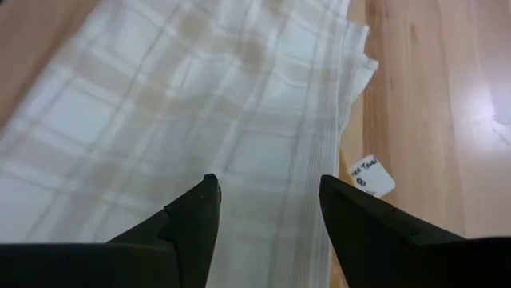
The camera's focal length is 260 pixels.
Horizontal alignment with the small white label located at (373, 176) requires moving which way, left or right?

right

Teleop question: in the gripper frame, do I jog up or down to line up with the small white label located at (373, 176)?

down

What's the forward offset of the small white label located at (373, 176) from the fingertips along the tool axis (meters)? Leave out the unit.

0.112

